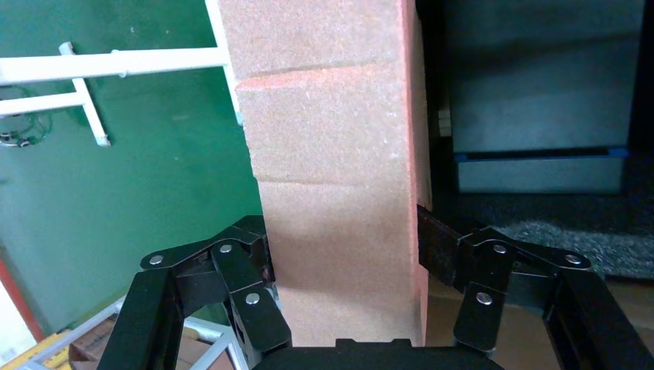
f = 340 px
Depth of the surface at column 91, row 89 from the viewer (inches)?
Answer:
72.1in from the camera.
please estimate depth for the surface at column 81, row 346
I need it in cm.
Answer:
It's about 138.3cm away.
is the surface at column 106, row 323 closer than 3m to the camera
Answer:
Yep.
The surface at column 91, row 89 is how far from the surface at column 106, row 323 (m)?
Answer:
roughly 1.239m
